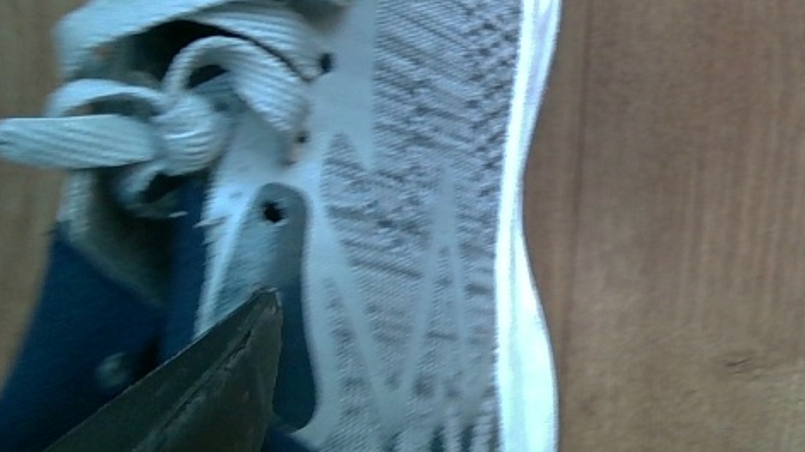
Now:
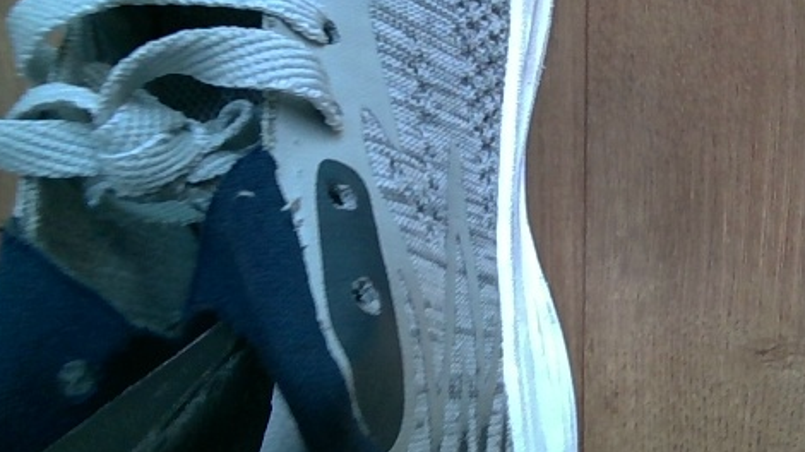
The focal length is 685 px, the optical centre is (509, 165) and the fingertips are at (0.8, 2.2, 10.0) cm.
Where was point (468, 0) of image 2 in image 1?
[481, 28]
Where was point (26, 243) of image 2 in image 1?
[74, 246]
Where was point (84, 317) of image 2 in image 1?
[123, 316]
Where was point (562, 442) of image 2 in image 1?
[543, 442]
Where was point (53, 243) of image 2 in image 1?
[99, 247]
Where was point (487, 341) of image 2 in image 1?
[473, 347]
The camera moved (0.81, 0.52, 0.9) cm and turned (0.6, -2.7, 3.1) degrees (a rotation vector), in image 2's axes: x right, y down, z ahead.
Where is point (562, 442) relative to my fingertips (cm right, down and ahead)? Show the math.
Match in image 1: (543, 442)
Lens distortion: small
Without the rotation = (543, 442) rotated by (-0.6, 2.7, -3.1) degrees = (591, 448)
Shift in x = 591 - 562 = 29 px
Pixels from centre = 591 - 509 = 82 px
Depth = (focal length × move right - pixels from centre × move ahead) / shift = (685 × 0.81 - 82 × 0.9) / 29 = (554.85 - 73.8) / 29 = 481.05 / 29 = 16.6 cm
Right of the camera = (x - centre x) × depth / focal length = (562 - 509) × 16.6 / 685 = 1.3 cm
Down from the camera = (y - centre y) × depth / focal length = (442 - 165) × 16.6 / 685 = 6.7 cm
Offset = (right, down, depth) - fingertips = (1.3, 6.7, 16.6) - (0.8, 2.2, 10.0) = (0.5, 4.5, 6.6) cm
Between the fingers? no
